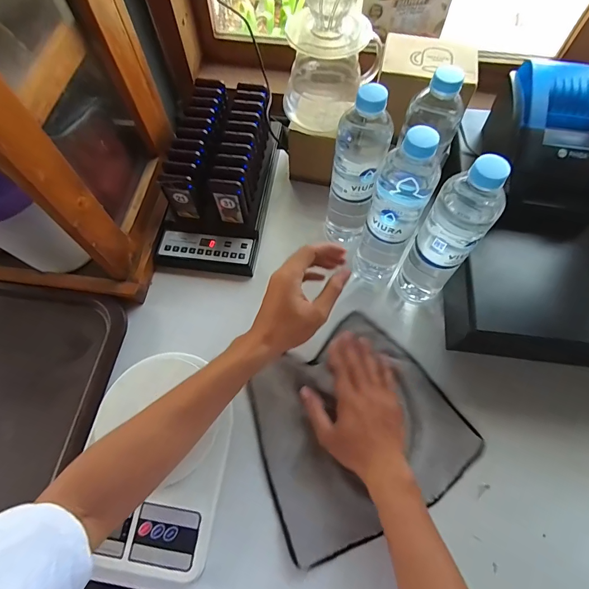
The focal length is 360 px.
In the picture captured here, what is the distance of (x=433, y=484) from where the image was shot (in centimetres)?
40.5

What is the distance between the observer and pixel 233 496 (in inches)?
15.92

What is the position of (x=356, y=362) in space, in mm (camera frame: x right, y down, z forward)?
(79, 86, 450)

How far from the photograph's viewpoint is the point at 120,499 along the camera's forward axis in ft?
1.04

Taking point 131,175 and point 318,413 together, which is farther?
point 131,175

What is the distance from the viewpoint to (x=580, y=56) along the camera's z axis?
548 millimetres

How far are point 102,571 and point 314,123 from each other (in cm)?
60.0

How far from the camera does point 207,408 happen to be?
359 mm

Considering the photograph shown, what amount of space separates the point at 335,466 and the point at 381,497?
67 mm

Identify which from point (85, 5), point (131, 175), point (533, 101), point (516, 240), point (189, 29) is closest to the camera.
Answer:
point (85, 5)

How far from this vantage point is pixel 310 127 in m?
0.52

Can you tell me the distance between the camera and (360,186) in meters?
0.43

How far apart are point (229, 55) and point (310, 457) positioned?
720 mm

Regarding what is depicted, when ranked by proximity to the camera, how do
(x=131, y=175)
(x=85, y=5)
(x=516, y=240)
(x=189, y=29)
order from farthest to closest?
(x=189, y=29) → (x=131, y=175) → (x=516, y=240) → (x=85, y=5)

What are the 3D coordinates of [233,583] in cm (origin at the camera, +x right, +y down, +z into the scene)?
(-6.4, 30.6, 37.7)

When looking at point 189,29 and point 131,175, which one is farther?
point 189,29

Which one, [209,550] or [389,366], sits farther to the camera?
[389,366]

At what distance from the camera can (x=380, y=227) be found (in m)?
0.42

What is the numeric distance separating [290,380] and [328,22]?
43.0cm

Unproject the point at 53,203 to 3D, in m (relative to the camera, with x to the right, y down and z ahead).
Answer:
(-0.237, -0.090, 0.351)

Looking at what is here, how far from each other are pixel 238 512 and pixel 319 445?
0.381 feet

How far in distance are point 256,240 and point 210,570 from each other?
0.41m

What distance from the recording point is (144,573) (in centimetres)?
37.3
